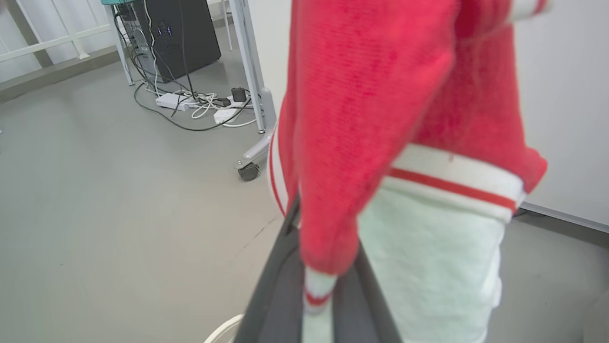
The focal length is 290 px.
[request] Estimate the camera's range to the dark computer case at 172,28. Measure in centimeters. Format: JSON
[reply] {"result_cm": 170.9}
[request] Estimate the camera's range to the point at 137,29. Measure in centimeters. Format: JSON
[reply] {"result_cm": 156.0}
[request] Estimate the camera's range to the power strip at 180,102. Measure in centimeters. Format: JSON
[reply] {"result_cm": 149.2}
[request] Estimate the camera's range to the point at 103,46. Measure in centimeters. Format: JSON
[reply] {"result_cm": 235.7}
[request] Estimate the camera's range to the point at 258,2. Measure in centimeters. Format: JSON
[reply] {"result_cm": 76.3}
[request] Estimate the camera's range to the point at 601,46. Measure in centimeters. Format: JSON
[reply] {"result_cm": 41.5}
